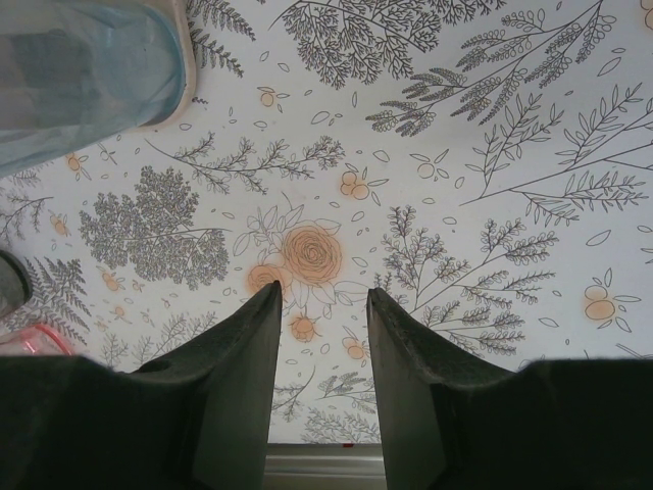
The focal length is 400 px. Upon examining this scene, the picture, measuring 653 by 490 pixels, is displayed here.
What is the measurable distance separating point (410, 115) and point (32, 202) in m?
0.299

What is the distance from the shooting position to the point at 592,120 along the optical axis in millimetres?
174

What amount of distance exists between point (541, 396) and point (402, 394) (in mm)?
47

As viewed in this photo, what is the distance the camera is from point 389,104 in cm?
19.9

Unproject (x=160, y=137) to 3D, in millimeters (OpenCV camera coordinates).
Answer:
(-106, -67, 251)

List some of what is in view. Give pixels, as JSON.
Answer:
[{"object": "blue glass", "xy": [82, 71]}]

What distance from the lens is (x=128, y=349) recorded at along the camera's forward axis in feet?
1.122

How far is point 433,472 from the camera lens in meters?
0.066

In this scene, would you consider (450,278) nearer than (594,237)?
No

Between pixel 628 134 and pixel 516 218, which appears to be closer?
pixel 628 134

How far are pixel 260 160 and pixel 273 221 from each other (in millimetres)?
37

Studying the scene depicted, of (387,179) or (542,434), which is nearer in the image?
(542,434)

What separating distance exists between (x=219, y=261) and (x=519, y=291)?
0.186 meters

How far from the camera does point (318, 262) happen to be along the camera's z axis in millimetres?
247

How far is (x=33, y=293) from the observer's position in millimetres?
357

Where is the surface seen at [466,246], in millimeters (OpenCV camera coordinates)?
(73, 2, 213)

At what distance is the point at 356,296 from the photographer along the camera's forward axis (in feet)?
0.809

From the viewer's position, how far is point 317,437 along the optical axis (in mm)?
304
